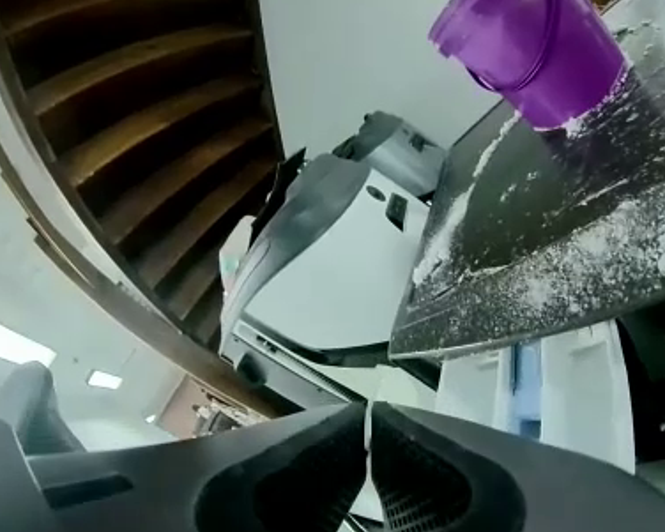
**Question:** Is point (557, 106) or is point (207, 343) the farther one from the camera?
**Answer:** Point (207, 343).

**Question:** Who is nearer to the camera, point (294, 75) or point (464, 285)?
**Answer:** Point (464, 285).

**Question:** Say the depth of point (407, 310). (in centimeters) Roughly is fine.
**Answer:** 28 cm.

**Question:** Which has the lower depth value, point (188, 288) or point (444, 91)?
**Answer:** Point (444, 91).

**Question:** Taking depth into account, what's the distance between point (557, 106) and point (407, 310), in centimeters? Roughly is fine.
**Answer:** 27 cm.

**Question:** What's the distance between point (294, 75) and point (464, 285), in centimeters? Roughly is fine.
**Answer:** 169 cm.

